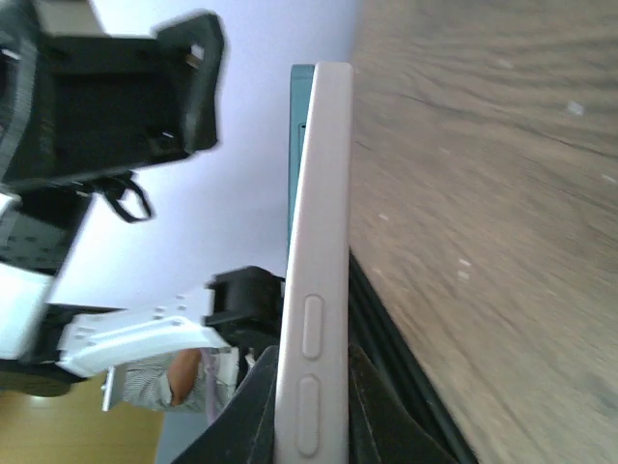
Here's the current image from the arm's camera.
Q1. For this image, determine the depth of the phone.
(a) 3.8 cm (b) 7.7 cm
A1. b

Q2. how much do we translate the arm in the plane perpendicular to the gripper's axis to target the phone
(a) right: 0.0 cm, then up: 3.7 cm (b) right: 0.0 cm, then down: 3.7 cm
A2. a

